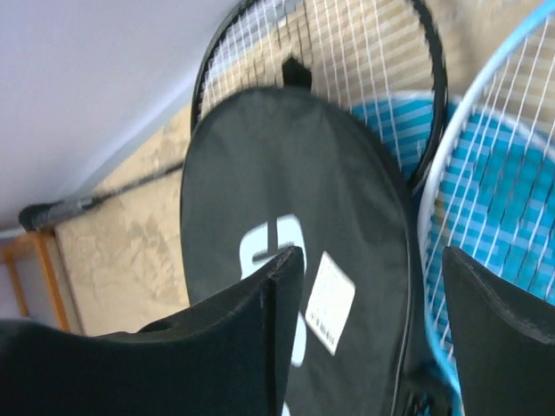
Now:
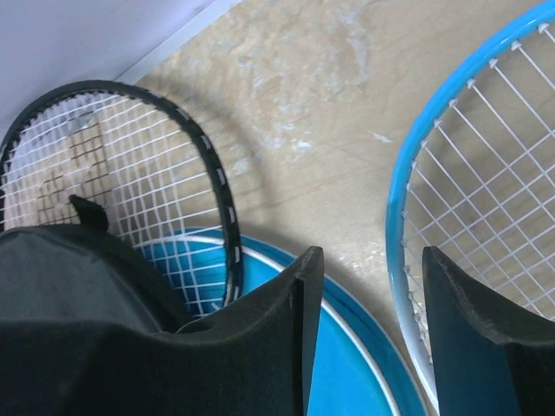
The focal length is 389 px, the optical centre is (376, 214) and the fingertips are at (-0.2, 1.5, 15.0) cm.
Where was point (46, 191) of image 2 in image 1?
[246, 77]
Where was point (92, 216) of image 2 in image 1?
[297, 79]
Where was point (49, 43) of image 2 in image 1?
out of view
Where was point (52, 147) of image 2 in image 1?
[255, 35]
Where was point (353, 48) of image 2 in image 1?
out of view
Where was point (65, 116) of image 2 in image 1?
[272, 5]
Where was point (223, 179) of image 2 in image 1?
[435, 30]
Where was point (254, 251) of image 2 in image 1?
[459, 96]
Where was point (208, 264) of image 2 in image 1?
[412, 113]
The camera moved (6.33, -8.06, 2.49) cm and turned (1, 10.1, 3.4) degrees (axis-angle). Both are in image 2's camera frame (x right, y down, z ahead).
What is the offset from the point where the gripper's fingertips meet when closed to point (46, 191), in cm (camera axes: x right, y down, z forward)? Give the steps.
Same point in image 1: (246, 77)
Lens distortion: small
With the camera's turn undone = (246, 77) rotated by (-1, -10.1, -3.4) degrees = (157, 84)
Shift in x = 157 - 46 = 111 px
Pixels from centre = 157 - 376 = -219 px
Depth = (focal length × move right - pixels from centre × move ahead) / shift = (389 × 6.33 - (-219) × 2.49) / 111 = (2462.37 - (-545.31)) / 111 = 3007.68 / 111 = 27.1 cm
Right of the camera ≈ -23.4 cm
Down from the camera ≈ -1.6 cm
From the fingertips = (right, down, depth) - fingertips = (-23.4, -1.6, 27.1) - (-0.2, 1.5, 15.0) = (-23.2, -3.1, 12.1) cm
Between the fingers? no
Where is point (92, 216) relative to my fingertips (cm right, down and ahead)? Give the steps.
Same point in image 1: (297, 79)
Lens distortion: small
With the camera's turn undone = (297, 79) rotated by (-1, -10.1, -3.4) degrees = (215, 87)
Shift in y = 87 - 216 = -129 px
Pixels from centre = 87 - 214 = -127 px
Depth = (focal length × move down - pixels from centre × move ahead) / shift = (389 × (-8.06) - (-127) × 2.49) / (-129) = (-3135.34 - (-316.23)) / (-129) = -2819.11 / (-129) = 21.9 cm
Right of the camera ≈ -16.3 cm
Down from the camera ≈ 0.2 cm
From the fingertips = (right, down, depth) - fingertips = (-16.3, 0.2, 21.9) - (-0.2, 1.5, 15.0) = (-16.1, -1.3, 6.9) cm
Between the fingers? no
